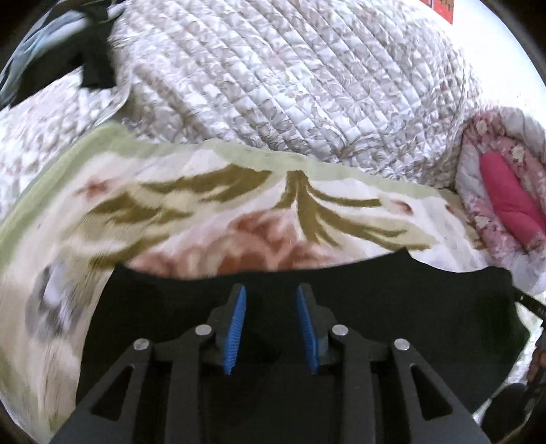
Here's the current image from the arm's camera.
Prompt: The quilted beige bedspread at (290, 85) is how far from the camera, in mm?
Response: Around 315 mm.

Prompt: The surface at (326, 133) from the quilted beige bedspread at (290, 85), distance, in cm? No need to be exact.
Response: Around 12 cm.

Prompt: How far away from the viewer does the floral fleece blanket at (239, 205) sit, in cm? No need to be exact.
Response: Around 26 cm.

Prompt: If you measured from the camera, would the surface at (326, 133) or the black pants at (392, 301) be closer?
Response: The black pants at (392, 301).

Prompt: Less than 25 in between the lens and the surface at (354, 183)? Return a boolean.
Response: True

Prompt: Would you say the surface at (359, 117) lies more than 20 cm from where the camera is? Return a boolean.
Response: True

